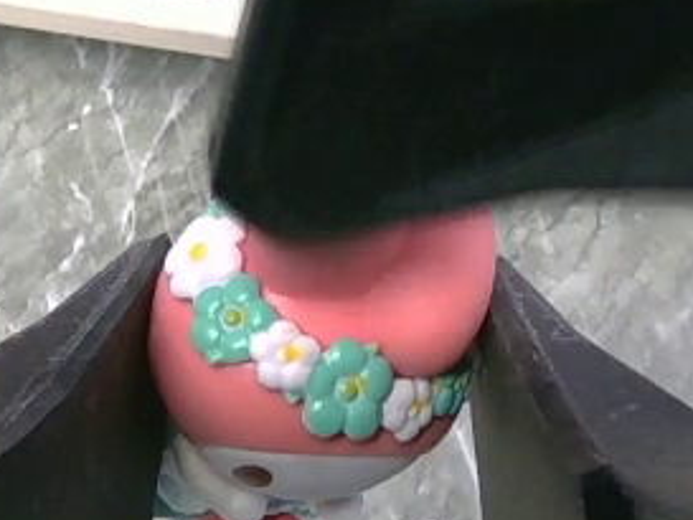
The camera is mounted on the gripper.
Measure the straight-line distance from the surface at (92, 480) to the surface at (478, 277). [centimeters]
approx. 4.9 centimetres
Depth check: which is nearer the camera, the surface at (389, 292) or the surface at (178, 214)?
the surface at (389, 292)
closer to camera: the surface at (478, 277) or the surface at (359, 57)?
the surface at (359, 57)
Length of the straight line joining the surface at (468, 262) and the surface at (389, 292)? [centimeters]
approx. 1.1 centimetres
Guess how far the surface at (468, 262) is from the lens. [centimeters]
approx. 11.8 centimetres
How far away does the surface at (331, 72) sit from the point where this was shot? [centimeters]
approx. 7.7 centimetres
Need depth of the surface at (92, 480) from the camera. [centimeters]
approx. 10.2 centimetres
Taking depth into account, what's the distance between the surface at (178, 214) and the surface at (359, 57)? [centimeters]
approx. 36.3 centimetres
